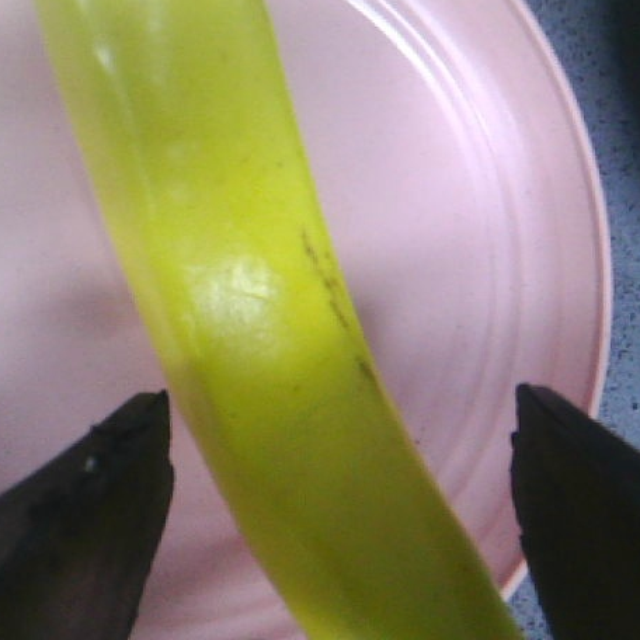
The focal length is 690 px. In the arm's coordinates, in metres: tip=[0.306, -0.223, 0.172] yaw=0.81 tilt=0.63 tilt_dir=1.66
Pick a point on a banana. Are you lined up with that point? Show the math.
Banana: pixel (164, 54)
Where the gripper would land if lowered vertically: (328, 467)
Gap right in the picture: about -0.031 m
Gap up in the picture: about 0.069 m
Picture right, in the arm's axes = (cos(yaw), sin(yaw)) = (cos(0.81), sin(0.81)) = (0.689, 0.724)
Picture up, in the arm's axes = (-sin(yaw), cos(yaw)) = (-0.724, 0.689)
Move = gap right * picture right + gap up * picture up = -0.031 * (0.689, 0.724) + 0.069 * (-0.724, 0.689) = (-0.071, 0.025) m
New position = tip + move = (0.306, -0.223) + (-0.071, 0.025) = (0.235, -0.198) m
Distance to move = sqrt((-0.071)^2 + 0.025^2) = 0.075 m
Lined up (within 0.02 m)? 0.075 >= 0.02, so no
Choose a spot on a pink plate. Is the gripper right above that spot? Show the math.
Pink plate: pixel (451, 156)
Where the gripper would land if lowered vertically: (328, 467)
Gap right in the picture: about 0.052 m
Gap up in the picture: about 0.072 m
Picture right, in the arm's axes = (cos(yaw), sin(yaw)) = (cos(0.81), sin(0.81)) = (0.689, 0.724)
Picture up, in the arm's axes = (-sin(yaw), cos(yaw)) = (-0.724, 0.689)
Move = gap right * picture right + gap up * picture up = 0.052 * (0.689, 0.724) + 0.072 * (-0.724, 0.689) = (-0.016, 0.087) m
New position = tip + move = (0.306, -0.223) + (-0.016, 0.087) = (0.290, -0.136) m
Distance to move = sqrt((-0.016)^2 + 0.087^2) = 0.088 m
Lined up (within 0.02 m)? 0.088 >= 0.02, so no
